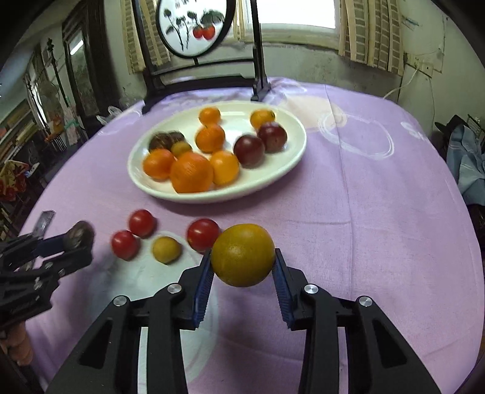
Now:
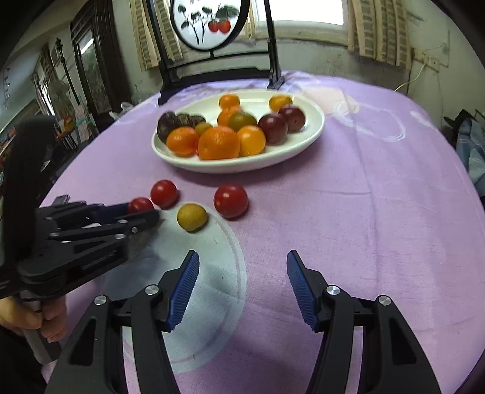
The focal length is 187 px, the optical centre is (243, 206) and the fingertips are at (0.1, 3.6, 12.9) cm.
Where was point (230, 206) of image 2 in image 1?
[201, 242]
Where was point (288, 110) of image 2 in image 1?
[268, 129]
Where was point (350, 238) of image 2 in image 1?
[325, 273]
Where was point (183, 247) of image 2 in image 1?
[159, 277]
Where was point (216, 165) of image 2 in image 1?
[188, 198]
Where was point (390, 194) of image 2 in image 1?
[372, 222]
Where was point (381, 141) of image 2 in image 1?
[368, 159]
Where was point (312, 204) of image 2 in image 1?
[288, 236]
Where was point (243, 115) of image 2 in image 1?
[221, 136]
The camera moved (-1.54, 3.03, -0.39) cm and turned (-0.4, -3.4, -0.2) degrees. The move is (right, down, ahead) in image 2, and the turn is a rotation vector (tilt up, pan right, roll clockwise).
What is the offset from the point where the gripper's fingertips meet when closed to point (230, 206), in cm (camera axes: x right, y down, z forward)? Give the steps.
In image 1: (201, 242)
Lens distortion: small
With the camera's turn undone = (201, 242) rotated by (0.4, 3.4, 0.2) degrees = (212, 240)
Parallax in y = 240 - 206 = 34 px
Pixels from centre = 240 - 206 = 34 px
Depth = (focal length * move down - pixels from centre * move ahead) / parallax = (187 * 3.03 - 34 * (-0.39)) / 34 = (566.61 - (-13.26)) / 34 = 579.87 / 34 = 17.1 cm
Right of the camera = (x - centre x) * depth / focal length = (230 - 243) * 17.1 / 187 = -1.2 cm
Down from the camera = (y - centre y) * depth / focal length = (206 - 206) * 17.1 / 187 = 0.0 cm
From the fingertips = (right, down, depth) - fingertips = (-1.2, 0.0, 17.1) - (0.1, 3.6, 12.9) = (-1.3, -3.6, 4.2) cm
Would closing now pinch that exact spot? no
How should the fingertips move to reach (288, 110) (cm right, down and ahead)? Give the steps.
In image 1: (268, 129)
Lens distortion: too large to triangulate
Estimated depth ~ 22.6 cm
Right of the camera ~ 6.1 cm
Down from the camera ~ -13.0 cm
From the fingertips = (right, down, depth) - fingertips = (6.1, -13.0, 22.6) - (0.1, 3.6, 12.9) = (6.0, -16.6, 9.7) cm
Would closing now pinch that exact spot? no
